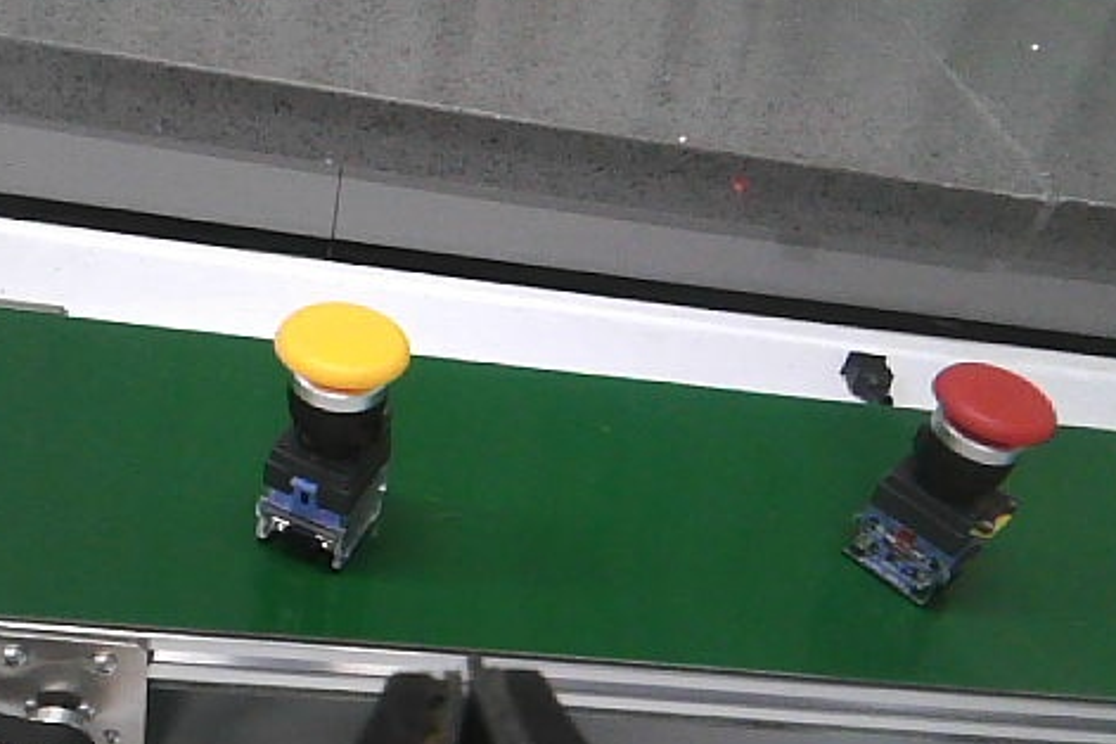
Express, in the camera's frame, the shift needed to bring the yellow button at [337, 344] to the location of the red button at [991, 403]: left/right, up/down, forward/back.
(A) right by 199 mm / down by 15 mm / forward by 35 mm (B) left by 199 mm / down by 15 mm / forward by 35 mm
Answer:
A
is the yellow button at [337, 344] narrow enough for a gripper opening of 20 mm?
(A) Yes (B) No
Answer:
B
